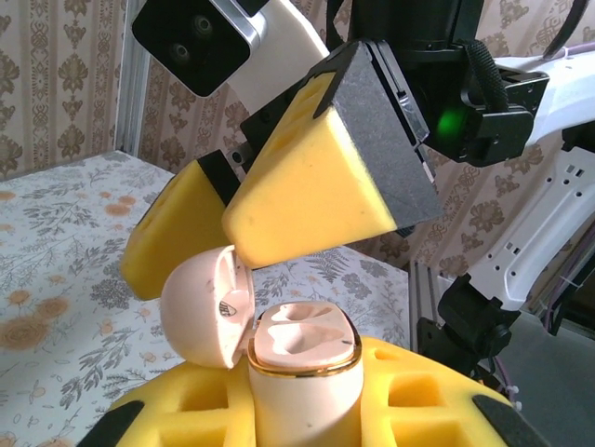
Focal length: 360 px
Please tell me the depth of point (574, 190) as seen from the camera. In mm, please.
389 mm
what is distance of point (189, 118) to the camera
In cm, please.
82.7 cm
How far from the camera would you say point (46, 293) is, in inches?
16.7 in
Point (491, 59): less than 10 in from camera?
yes
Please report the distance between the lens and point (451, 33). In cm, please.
20.2 cm
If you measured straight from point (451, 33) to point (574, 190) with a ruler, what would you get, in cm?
29.1 cm
